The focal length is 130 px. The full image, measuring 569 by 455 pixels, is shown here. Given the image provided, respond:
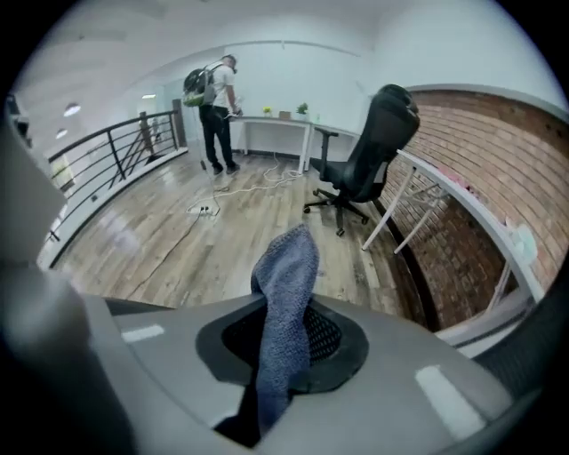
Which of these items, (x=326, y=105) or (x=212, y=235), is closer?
(x=212, y=235)

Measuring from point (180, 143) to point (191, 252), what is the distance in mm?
3249

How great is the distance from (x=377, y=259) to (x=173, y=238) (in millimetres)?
1600

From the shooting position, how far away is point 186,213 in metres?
1.062

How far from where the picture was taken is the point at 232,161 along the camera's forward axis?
164.9 cm

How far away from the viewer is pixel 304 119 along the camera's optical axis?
6.019 ft

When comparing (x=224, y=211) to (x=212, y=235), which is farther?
(x=224, y=211)

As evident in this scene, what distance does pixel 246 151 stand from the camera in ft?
7.816

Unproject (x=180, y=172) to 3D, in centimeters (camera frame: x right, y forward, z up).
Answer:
(-165.8, 167.7, 84.9)

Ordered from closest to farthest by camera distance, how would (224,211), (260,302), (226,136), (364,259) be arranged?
(260,302)
(364,259)
(224,211)
(226,136)

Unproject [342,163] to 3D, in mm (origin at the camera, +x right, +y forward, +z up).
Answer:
(501, 1095, 574)

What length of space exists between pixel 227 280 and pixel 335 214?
1094 millimetres

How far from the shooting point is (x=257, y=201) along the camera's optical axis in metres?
1.295

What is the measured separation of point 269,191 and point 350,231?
3.069 feet

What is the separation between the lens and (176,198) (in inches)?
47.67

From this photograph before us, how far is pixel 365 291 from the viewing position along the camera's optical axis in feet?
2.408

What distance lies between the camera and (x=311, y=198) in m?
1.437
